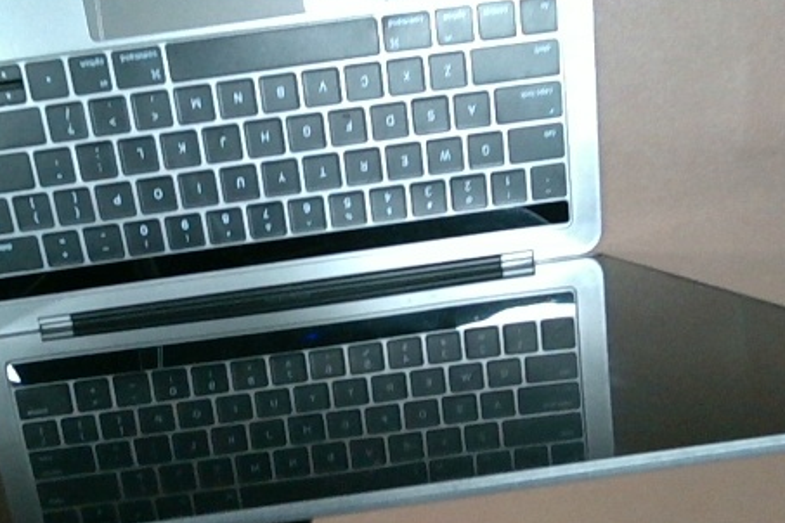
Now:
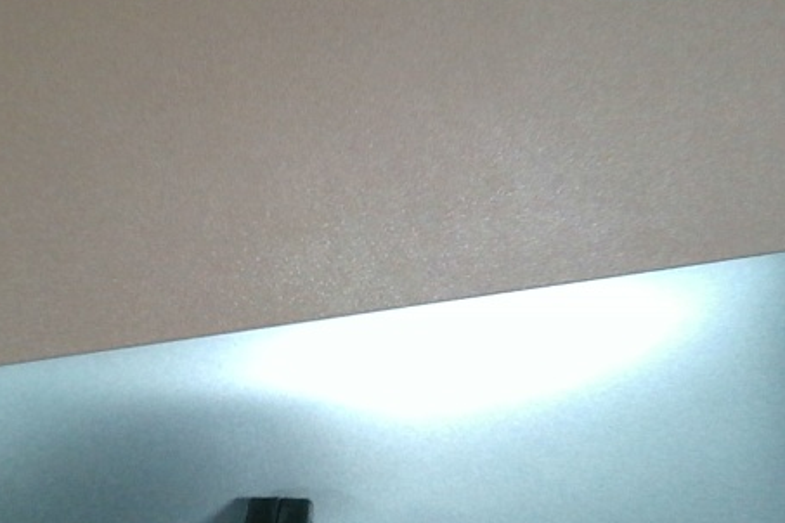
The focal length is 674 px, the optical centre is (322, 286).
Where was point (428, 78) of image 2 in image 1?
out of view
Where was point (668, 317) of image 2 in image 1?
out of view
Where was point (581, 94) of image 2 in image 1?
out of view
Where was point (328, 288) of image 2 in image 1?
out of view
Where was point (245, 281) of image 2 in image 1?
out of view
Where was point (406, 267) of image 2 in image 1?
out of view
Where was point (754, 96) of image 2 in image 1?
out of view
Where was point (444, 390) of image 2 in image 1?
out of view
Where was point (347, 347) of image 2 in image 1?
out of view
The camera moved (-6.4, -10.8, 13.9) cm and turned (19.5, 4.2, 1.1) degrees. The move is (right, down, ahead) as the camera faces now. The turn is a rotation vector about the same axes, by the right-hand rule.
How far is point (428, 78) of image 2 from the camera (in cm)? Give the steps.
Match in image 1: out of view, so can't triangulate
Depth ≈ 19.5 cm
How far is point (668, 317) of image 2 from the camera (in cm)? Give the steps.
Match in image 1: out of view, so can't triangulate
Depth ≈ 19.2 cm
